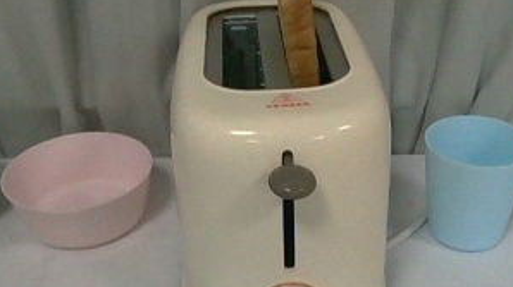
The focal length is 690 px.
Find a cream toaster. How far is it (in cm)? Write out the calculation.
Location: (281, 165)
Endpoints: (174, 170), (388, 170)
Size in the image = 388 - 174 = 214 px
True size ≈ 12.0 cm
Distance from the camera = focal length · true size / size in the image = 690 · 12.0 / 214 = 38.7 cm
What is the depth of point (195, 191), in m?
0.382
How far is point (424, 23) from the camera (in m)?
0.553
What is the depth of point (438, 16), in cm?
55.0
